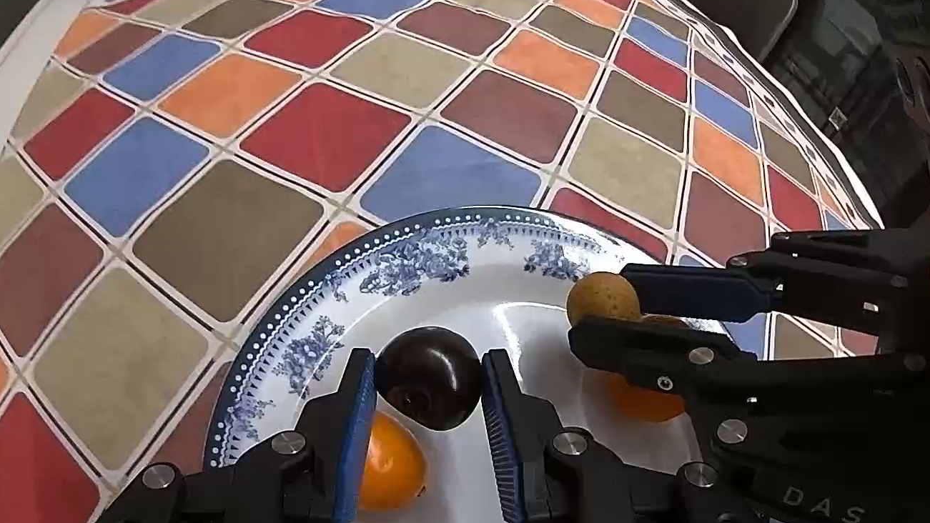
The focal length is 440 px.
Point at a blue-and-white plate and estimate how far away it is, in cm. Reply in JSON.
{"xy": [318, 329], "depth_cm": 14.9}
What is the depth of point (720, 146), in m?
0.269
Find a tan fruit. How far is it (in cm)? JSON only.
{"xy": [602, 297], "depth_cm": 13.6}
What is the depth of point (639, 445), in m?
0.144
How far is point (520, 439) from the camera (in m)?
0.082
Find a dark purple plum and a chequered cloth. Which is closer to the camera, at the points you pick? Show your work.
Dark purple plum: at (429, 389), depth ≈ 10.7 cm
Chequered cloth: at (304, 101), depth ≈ 23.0 cm
Compare the depths: 10.7 < 23.0
Closer to the camera: dark purple plum
